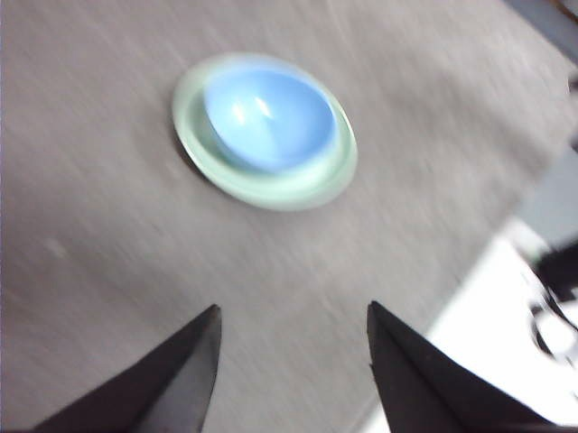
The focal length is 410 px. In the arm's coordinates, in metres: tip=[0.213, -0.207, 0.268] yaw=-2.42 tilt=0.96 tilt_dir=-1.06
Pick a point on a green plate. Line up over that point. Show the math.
Green plate: pixel (303, 187)
Where the gripper would land: (210, 417)
Error right in the picture ≈ 0.075 m
Error up in the picture ≈ 0.227 m
Picture right, in the arm's axes = (cos(yaw), sin(yaw)) = (cos(-2.42), sin(-2.42)) = (-0.751, -0.661)
Picture up, in the arm's axes = (-sin(yaw), cos(yaw)) = (0.661, -0.751)
Move = error right * picture right + error up * picture up = 0.075 * (-0.751, -0.661) + 0.227 * (0.661, -0.751) = (0.094, -0.220) m
New position = tip + move = (0.213, -0.207) + (0.094, -0.220) = (0.307, -0.427) m
Distance to move = sqrt(0.094^2 + (-0.220)^2) = 0.239 m
Lined up to begin with (within 0.02 m)? 0.239 >= 0.02, so no
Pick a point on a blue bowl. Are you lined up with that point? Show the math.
Blue bowl: pixel (272, 117)
Where the gripper would land: (210, 417)
Error right in the picture ≈ 0.035 m
Error up in the picture ≈ 0.310 m
Picture right, in the arm's axes = (cos(yaw), sin(yaw)) = (cos(-2.42), sin(-2.42)) = (-0.751, -0.661)
Picture up, in the arm's axes = (-sin(yaw), cos(yaw)) = (0.661, -0.751)
Move = error right * picture right + error up * picture up = 0.035 * (-0.751, -0.661) + 0.310 * (0.661, -0.751) = (0.179, -0.256) m
New position = tip + move = (0.213, -0.207) + (0.179, -0.256) = (0.392, -0.463) m
Distance to move = sqrt(0.179^2 + (-0.256)^2) = 0.312 m
Lined up (within 0.02 m)? 0.312 >= 0.02, so no
